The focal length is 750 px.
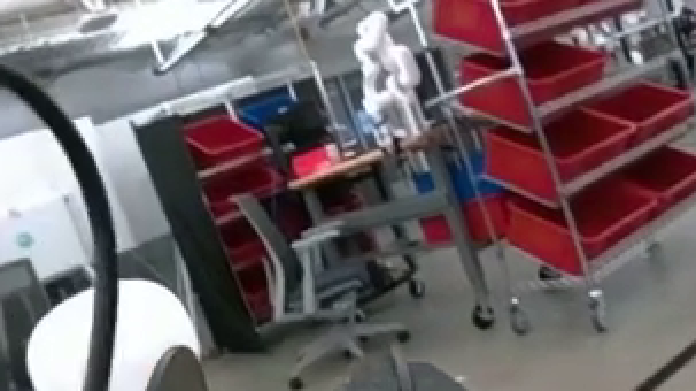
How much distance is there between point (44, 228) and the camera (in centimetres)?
456.2

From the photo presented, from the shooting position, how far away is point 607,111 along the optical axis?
3406mm

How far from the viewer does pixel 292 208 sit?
4.32 metres

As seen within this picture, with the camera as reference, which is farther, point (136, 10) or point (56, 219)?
point (136, 10)

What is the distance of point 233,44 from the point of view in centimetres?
577.8

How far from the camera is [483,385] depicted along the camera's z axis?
2841mm

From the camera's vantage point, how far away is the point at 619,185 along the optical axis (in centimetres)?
332.5

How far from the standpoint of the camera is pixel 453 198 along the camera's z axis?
3.53 metres

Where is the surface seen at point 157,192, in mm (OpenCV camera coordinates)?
(-1250, -16, 4845)

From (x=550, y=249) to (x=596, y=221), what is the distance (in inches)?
8.90

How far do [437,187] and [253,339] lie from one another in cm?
173.1

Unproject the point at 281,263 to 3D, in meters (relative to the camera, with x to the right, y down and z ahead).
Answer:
(-0.347, 0.356, 3.824)

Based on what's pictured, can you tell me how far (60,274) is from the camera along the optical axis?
4.54m

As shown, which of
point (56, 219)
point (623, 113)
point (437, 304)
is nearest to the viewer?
point (623, 113)

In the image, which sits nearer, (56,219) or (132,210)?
(56,219)

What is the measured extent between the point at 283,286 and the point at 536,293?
1266 millimetres

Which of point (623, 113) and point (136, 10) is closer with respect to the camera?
point (623, 113)

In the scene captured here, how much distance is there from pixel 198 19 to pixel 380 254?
2.38 m

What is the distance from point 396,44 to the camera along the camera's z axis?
3484 mm

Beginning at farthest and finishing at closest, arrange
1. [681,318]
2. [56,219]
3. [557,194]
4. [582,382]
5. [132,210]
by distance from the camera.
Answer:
[132,210] → [56,219] → [557,194] → [681,318] → [582,382]

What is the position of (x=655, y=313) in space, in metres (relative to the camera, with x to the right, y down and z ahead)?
(1.217, 0.472, 2.931)

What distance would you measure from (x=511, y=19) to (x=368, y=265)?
1.69 m

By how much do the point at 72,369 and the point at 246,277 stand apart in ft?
9.53
